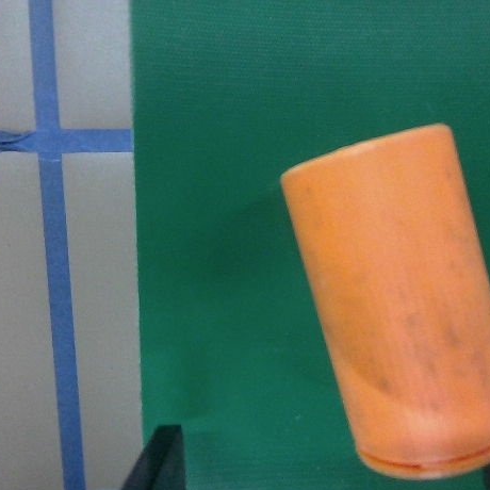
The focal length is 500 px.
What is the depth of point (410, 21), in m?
0.143
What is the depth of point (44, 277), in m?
0.221
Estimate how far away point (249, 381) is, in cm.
15.3
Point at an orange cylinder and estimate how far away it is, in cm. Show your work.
Pixel: (380, 212)
Edges: (362, 143), (450, 475)
Size in pixels = sqrt((450 - 362)^2 + (475 - 143)^2) = 343 px
Actual size: about 8.2 cm
Distance from the camera = focal length * actual size / size in pixels = 500 * 8.2 / 343 = 12.0 cm
